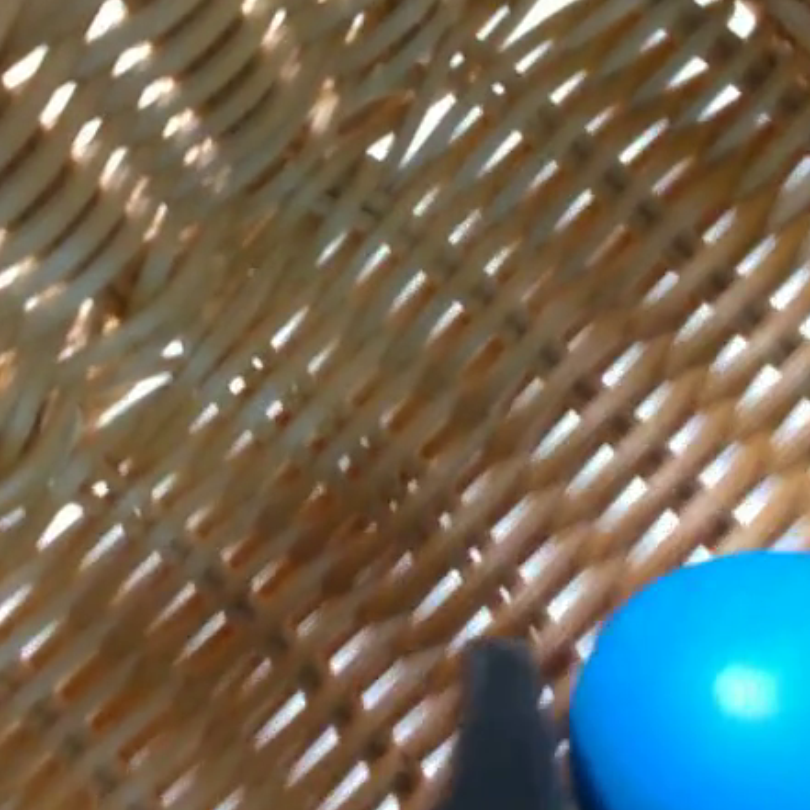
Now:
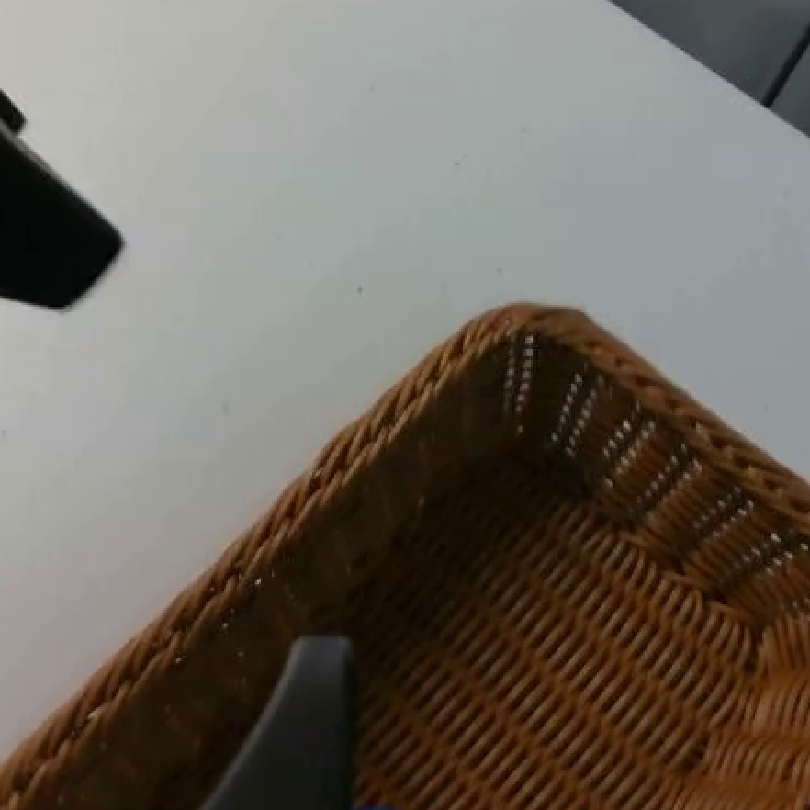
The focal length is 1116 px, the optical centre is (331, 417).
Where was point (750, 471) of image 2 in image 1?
out of view
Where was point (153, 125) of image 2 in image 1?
out of view
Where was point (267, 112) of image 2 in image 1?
out of view
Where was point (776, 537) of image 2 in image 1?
out of view
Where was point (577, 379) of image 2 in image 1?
out of view
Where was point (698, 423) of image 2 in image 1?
out of view
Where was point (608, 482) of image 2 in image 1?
out of view
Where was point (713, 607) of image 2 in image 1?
out of view
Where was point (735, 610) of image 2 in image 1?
out of view
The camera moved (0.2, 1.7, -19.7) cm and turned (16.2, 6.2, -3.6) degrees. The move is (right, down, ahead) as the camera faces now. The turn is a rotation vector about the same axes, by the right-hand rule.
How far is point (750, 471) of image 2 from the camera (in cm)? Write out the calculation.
Same point in image 1: out of view, so can't triangulate
Depth ≈ 39.6 cm
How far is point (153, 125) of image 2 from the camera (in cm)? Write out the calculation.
Same point in image 1: out of view, so can't triangulate
Depth ≈ 48.9 cm
